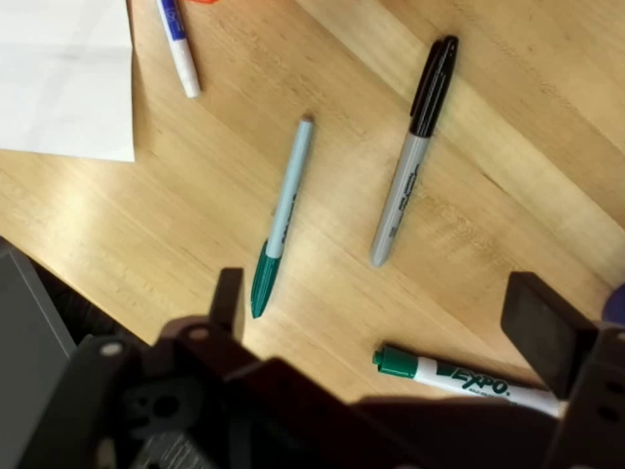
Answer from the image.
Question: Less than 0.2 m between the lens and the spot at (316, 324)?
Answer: no

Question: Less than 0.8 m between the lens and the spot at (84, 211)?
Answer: yes

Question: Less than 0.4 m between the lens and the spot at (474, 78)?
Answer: yes

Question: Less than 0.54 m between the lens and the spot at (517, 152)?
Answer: yes

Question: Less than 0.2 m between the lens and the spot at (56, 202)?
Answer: no

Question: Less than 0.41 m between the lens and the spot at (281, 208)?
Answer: yes

